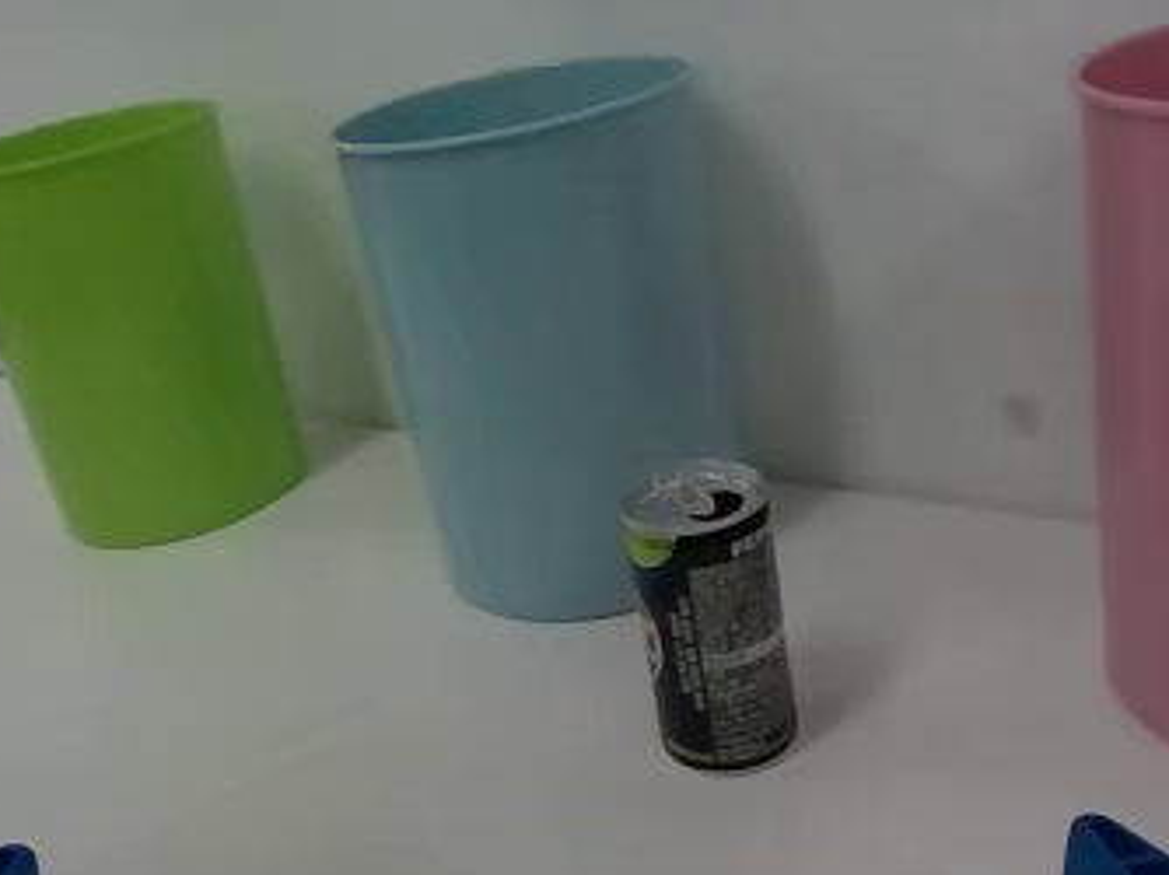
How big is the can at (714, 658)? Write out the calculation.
Physical size ≈ 11.0 cm
Opposite edges: (690, 464), (728, 766)
Size in pixels = √((728 - 690)² + (766 - 464)²) = 304 px
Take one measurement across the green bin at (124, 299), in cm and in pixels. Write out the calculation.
Physical size ≈ 14.5 cm
Opposite edges: (2, 360), (260, 293)
Size in pixels = √((260 - 2)² + (360 - 293)²) = 267 px
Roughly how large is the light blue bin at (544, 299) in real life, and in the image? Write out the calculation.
Physical size ≈ 26.4 cm
Opposite edges: (508, 76), (605, 613)
Size in pixels = √((605 - 508)² + (613 - 76)²) = 546 px
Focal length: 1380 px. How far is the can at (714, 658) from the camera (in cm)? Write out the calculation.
Distance from the camera = focal length × physical size / size in pixels = 1380 × 11.0 / 304 = 49.9 cm
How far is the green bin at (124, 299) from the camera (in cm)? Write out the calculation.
Distance from the camera = focal length × physical size / size in pixels = 1380 × 14.5 / 267 = 74.9 cm
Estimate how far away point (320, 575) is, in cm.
71.1
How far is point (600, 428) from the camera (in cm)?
58.4
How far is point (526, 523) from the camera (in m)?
0.606
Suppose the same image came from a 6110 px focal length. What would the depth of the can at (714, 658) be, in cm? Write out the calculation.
Distance from the camera = focal length × physical size / size in pixels = 6110 × 11.0 / 304 = 221.1 cm
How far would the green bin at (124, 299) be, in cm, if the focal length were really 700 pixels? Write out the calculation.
Distance from the camera = focal length × physical size / size in pixels = 700 × 14.5 / 267 = 38.0 cm
